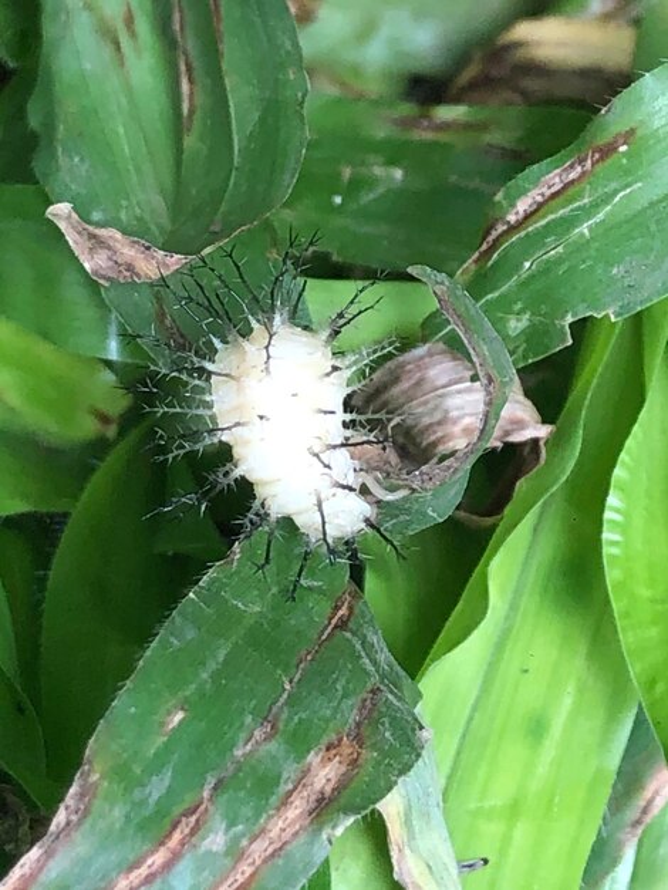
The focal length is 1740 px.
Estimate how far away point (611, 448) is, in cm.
17.3
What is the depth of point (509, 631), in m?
0.171
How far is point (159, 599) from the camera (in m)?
0.177
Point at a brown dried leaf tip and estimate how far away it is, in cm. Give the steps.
Pixel: (441, 405)
Endpoints: (358, 390), (552, 428)
Apparent span = √((552 − 358)² + (428 − 390)²) = 198 px
Physical span ≈ 1.9 cm
Distance from the camera = focal length × physical span / apparent span = 1740 × 1.9 / 198 = 16.7 cm
